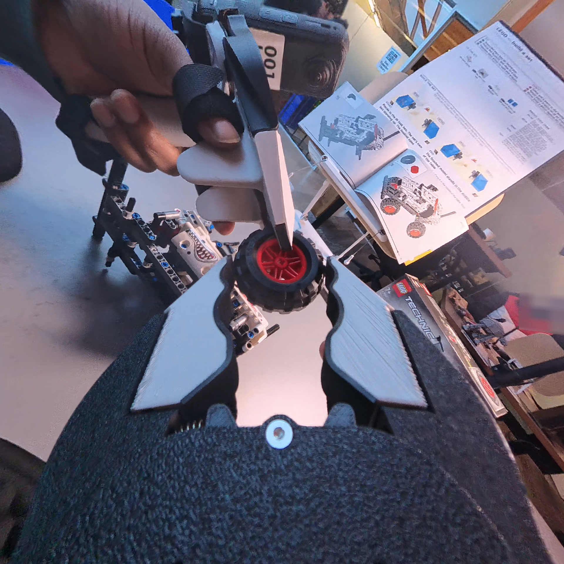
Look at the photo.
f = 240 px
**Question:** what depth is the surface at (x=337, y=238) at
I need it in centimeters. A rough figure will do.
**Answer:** 297

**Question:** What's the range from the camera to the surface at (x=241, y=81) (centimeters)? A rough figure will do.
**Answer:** 13

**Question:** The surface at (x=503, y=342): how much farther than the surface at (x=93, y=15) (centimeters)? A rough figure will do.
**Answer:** 135

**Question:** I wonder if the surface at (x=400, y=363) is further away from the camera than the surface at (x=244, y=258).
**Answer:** No.

